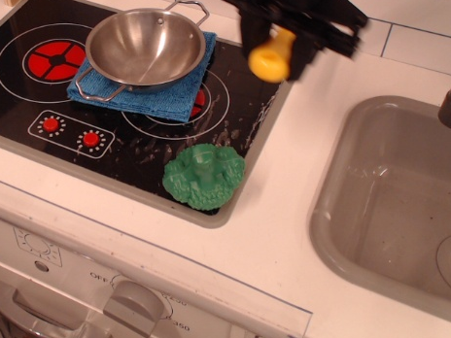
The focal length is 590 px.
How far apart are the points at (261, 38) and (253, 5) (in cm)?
4.0
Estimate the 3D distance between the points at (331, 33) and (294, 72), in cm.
4.0
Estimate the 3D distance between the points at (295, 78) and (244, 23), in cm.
5.3
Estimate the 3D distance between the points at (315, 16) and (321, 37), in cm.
1.4
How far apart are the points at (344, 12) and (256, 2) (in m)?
0.059
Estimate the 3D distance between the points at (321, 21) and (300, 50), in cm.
2.3
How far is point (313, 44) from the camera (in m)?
0.385
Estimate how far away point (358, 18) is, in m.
0.367
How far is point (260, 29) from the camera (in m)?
0.420
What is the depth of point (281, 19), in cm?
40.0
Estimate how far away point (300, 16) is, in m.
0.396
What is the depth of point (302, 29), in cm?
38.8
